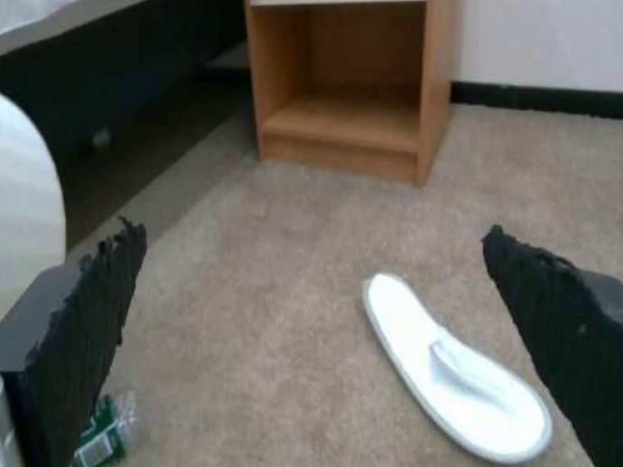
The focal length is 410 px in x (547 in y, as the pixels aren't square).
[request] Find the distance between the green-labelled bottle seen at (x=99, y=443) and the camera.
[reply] From where the picture was taken, the green-labelled bottle seen at (x=99, y=443) is about 44.1 centimetres away.
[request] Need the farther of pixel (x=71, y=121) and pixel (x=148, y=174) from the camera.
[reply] Depth comparison of pixel (x=71, y=121) and pixel (x=148, y=174): the farther is pixel (x=148, y=174).
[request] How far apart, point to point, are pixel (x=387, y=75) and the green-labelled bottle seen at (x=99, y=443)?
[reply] The distance of pixel (x=387, y=75) from the green-labelled bottle seen at (x=99, y=443) is about 96.8 centimetres.
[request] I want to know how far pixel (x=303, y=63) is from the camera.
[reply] The photo places pixel (x=303, y=63) at a depth of 114.1 centimetres.
